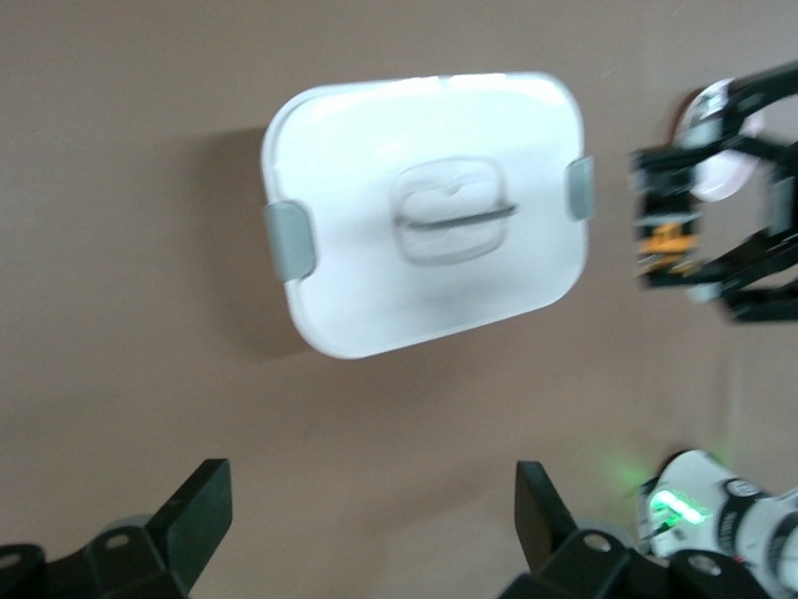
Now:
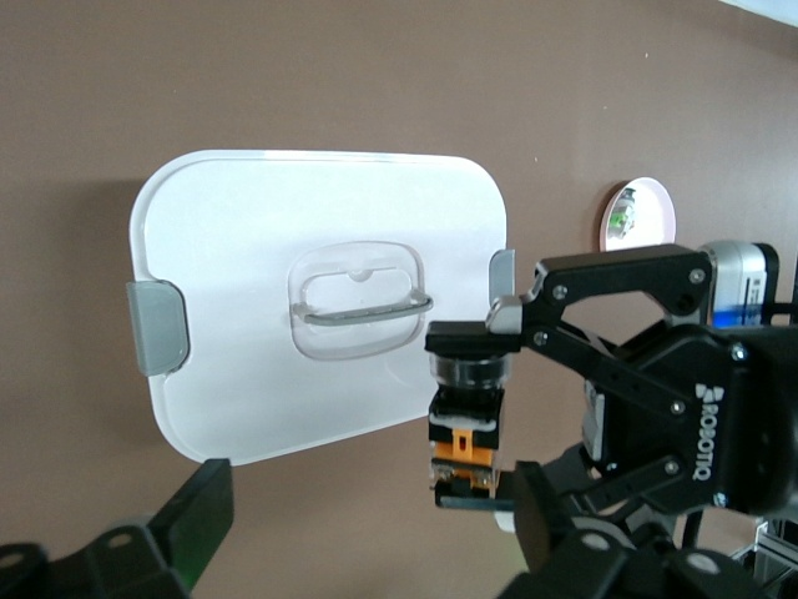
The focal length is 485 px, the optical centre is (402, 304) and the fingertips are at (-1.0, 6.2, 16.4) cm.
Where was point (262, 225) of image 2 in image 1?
[367, 149]
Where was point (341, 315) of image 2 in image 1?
[437, 224]
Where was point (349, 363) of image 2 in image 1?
[448, 268]
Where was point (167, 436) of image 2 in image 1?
[304, 332]
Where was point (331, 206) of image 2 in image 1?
[421, 128]
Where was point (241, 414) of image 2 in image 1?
[364, 311]
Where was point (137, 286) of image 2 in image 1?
[274, 207]
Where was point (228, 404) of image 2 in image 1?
[354, 302]
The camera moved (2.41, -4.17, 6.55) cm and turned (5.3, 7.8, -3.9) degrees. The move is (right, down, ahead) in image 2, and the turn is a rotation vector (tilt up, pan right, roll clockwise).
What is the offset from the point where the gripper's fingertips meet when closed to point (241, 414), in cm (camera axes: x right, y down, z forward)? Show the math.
Match in image 1: (364, 311)
Lens distortion: small
Without the rotation = (364, 311) rotated by (-5.3, -7.8, 3.9) degrees = (294, 352)
Shift in y = 352 - 414 = -62 px
Pixels from centre = 352 - 304 = 48 px
Depth = (focal length × move down - pixels from centre × move ahead) / shift = (485 × (-4.17) - 48 × 6.55) / (-62) = (-2022.45 - 314.4) / (-62) = -2336.85 / (-62) = 37.7 cm
Right of the camera = (x - centre x) × depth / focal length = (241 - 402) × 37.7 / 485 = -12.5 cm
Down from the camera = (y - centre y) × depth / focal length = (414 - 304) × 37.7 / 485 = 8.6 cm
Offset = (right, down, depth) - fingertips = (-12.5, 8.6, 37.7) - (-1.0, 6.2, 16.4) = (-11.5, 2.4, 21.3) cm
Between the fingers? no
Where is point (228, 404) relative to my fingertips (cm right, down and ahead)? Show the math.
Match in image 1: (354, 302)
Lens distortion: small
Without the rotation = (354, 302) rotated by (-5.3, -7.8, 3.9) degrees = (284, 342)
Shift in y = 342 - 404 = -62 px
Pixels from centre = 342 - 304 = 38 px
Depth = (focal length × move down - pixels from centre × move ahead) / shift = (485 × (-4.17) - 38 × 6.55) / (-62) = (-2022.45 - 248.9) / (-62) = -2271.35 / (-62) = 36.6 cm
Right of the camera = (x - centre x) × depth / focal length = (228 - 402) × 36.6 / 485 = -13.1 cm
Down from the camera = (y - centre y) × depth / focal length = (404 - 304) × 36.6 / 485 = 7.5 cm
Offset = (right, down, depth) - fingertips = (-13.1, 7.5, 36.6) - (-1.0, 6.2, 16.4) = (-12.1, 1.3, 20.2) cm
Between the fingers? no
